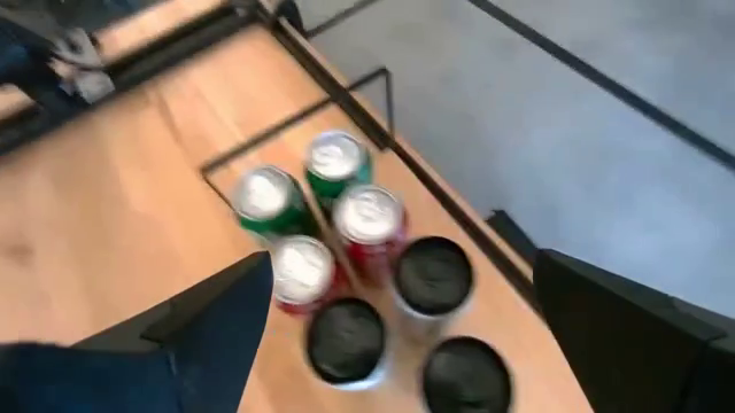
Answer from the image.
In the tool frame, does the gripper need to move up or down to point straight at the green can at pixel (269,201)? down
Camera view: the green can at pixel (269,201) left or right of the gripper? left
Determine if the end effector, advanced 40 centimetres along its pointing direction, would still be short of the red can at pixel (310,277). nope
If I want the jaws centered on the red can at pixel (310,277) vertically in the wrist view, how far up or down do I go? down by 9.6 centimetres
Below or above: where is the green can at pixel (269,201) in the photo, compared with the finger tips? above
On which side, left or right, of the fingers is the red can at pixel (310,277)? left
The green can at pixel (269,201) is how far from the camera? 32.0 centimetres
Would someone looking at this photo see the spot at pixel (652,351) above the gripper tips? nope
